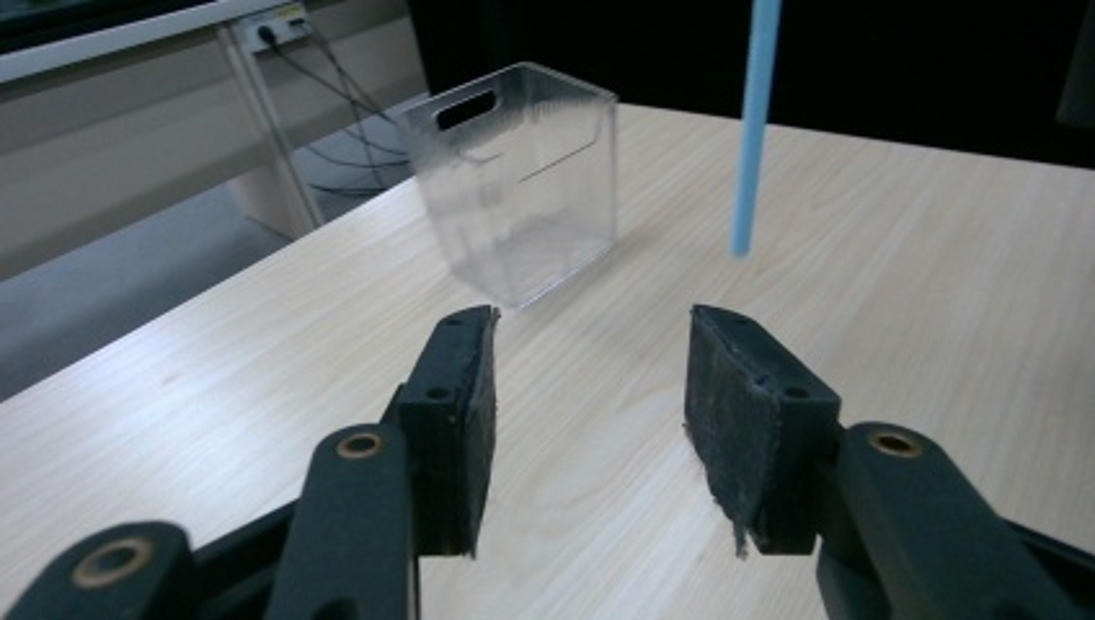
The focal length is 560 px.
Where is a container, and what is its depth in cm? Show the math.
Pixel: (512, 135)
Edge pixels: (490, 77), (568, 274)
Size in pixels = √((568 − 490)² + (274 − 77)²) = 212 px
Physical size ≈ 14.3 cm
Distance from the camera = focal length × physical size / size in pixels = 560 × 14.3 / 212 = 37.8 cm
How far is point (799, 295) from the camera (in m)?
0.335
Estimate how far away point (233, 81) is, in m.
1.332
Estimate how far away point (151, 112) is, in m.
1.220
